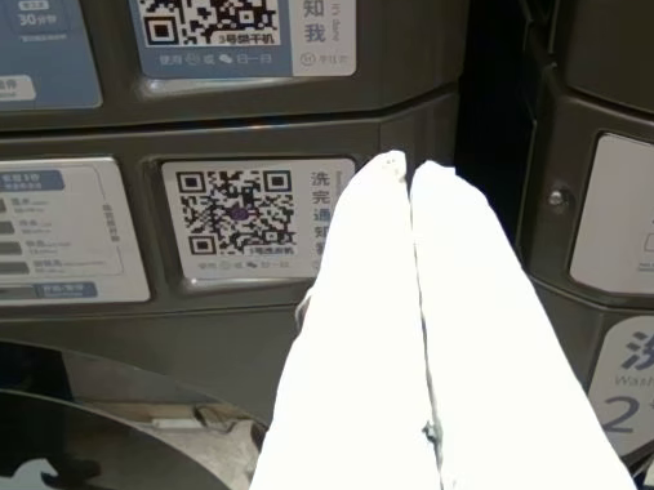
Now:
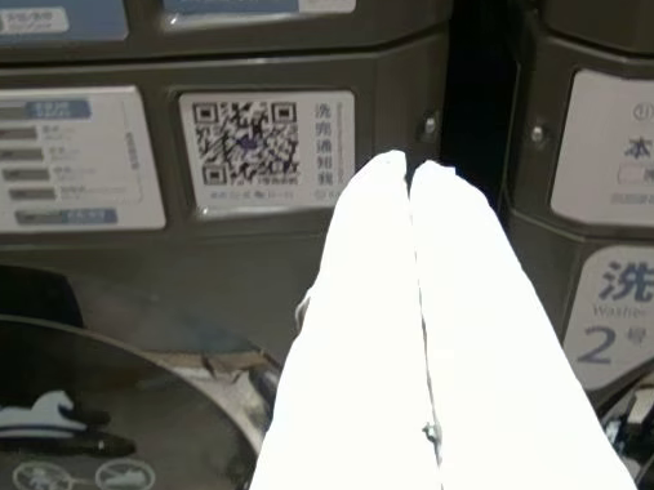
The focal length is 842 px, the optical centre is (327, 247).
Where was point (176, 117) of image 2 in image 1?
[158, 187]
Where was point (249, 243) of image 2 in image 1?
[242, 313]
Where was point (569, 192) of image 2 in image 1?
[590, 261]
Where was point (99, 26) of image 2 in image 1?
[70, 94]
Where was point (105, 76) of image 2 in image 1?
[78, 145]
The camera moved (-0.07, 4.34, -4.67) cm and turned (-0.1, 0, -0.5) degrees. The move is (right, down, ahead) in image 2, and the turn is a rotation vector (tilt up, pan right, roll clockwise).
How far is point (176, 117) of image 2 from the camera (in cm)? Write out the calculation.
Match in image 1: (158, 187)
Lens distortion: small
Without the rotation = (158, 187) rotated by (0.1, 0, 0.5) degrees = (159, 184)
Shift in y = 184 - 117 = 67 px
Pixels from centre = 184 - 247 = -63 px
Depth = (focal length · move down - pixels from centre · move ahead) / shift = (842 · 4.34 - (-63) · (-4.67)) / 67 = (3654.28 - 294.21) / 67 = 3360.07 / 67 = 50.2 cm
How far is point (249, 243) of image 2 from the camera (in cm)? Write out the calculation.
Match in image 1: (242, 313)
Lens distortion: small
Without the rotation = (242, 313) rotated by (0.1, 0, 0.5) degrees = (241, 311)
Shift in y = 311 - 243 = 68 px
Pixels from centre = 311 - 247 = 64 px
Depth = (focal length · move down - pixels from centre · move ahead) / shift = (842 · 4.34 - 64 · (-4.67)) / 68 = (3654.28 - (-298.88)) / 68 = 3953.16 / 68 = 58.1 cm
